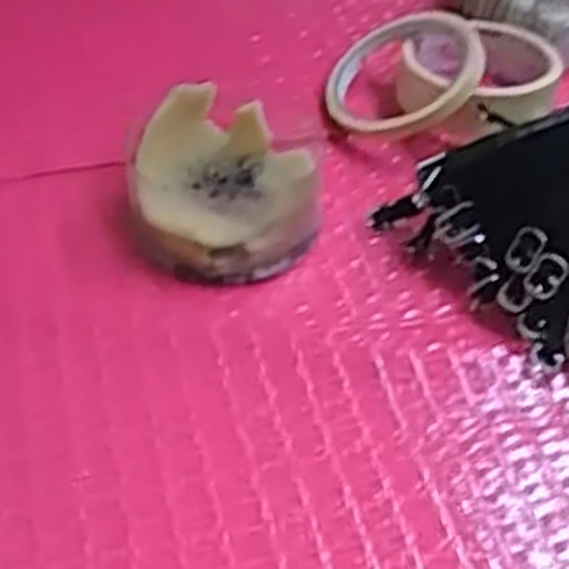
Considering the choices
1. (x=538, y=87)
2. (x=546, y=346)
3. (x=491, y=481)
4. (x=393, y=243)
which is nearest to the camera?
(x=491, y=481)

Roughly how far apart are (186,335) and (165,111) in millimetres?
123

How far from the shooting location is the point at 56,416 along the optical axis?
45.8 cm

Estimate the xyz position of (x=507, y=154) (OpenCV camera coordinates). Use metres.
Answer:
(0.104, -0.061, 0.502)

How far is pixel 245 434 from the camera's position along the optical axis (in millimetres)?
438

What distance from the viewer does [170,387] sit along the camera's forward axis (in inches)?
17.85

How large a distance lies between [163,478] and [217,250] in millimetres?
124

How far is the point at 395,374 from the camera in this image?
0.468 metres

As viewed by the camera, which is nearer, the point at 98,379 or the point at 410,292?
the point at 98,379

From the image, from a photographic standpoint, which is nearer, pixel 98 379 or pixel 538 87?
pixel 98 379

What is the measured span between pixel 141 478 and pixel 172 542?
0.032m

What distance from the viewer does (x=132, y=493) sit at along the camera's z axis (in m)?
0.415

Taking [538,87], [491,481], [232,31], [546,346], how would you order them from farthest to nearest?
[232,31], [538,87], [546,346], [491,481]

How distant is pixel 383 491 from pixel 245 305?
116mm

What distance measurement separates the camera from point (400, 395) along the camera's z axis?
46.1cm

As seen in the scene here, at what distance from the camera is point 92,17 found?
84.2 cm

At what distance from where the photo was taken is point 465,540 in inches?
16.14

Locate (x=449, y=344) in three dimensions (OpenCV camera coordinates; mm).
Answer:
(74, 27, 484)

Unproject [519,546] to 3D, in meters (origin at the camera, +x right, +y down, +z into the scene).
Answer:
(0.088, 0.098, 0.407)

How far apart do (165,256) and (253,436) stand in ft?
0.381

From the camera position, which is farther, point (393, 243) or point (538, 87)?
point (538, 87)

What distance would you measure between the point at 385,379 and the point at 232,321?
0.074m

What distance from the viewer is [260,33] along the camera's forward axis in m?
0.875
